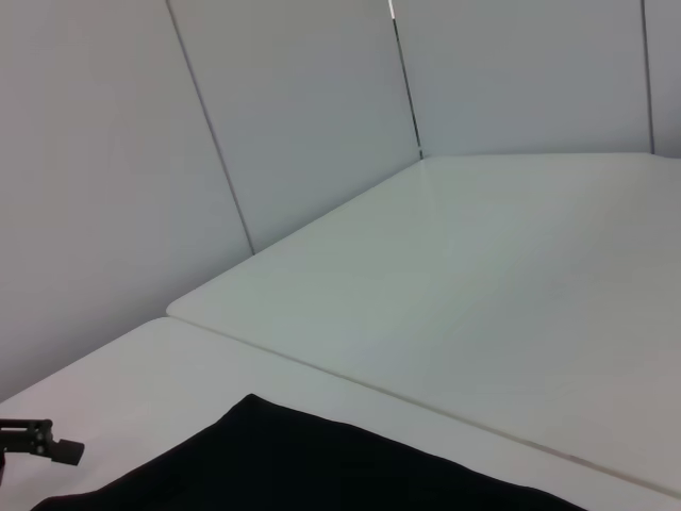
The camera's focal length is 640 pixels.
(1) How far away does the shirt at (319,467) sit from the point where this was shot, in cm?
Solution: 47.4 cm from the camera.
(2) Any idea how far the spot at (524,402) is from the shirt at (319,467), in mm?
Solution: 160 mm or so.
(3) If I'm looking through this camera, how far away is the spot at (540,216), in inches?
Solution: Maybe 31.4 in.
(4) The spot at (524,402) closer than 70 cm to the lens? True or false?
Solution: true
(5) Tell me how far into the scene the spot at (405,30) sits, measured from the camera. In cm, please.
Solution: Close to 105.3 cm.
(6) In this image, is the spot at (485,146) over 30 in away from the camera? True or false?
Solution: true
